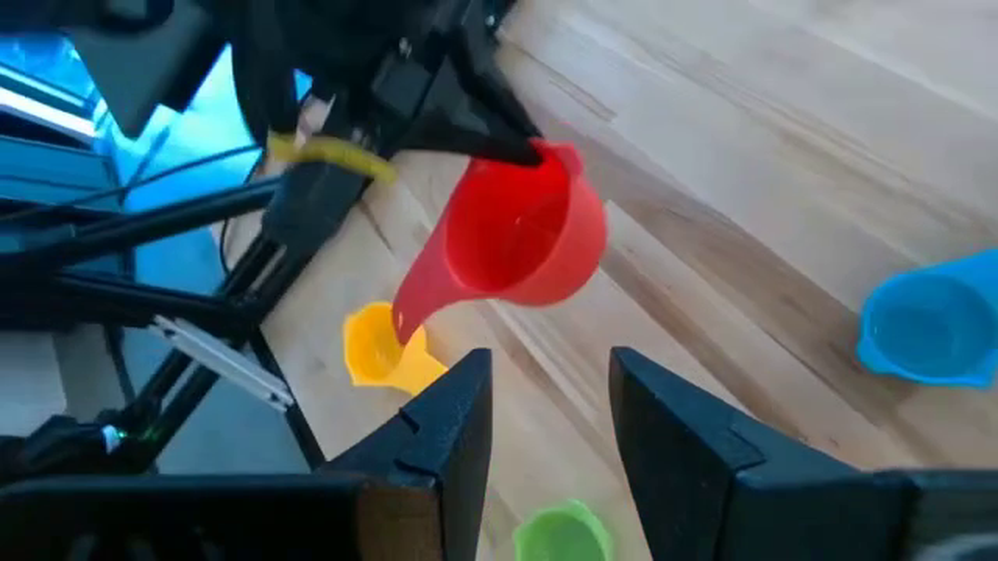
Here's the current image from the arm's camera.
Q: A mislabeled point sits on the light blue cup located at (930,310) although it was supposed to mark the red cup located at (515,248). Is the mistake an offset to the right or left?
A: right
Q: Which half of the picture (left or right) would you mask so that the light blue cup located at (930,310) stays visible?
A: left
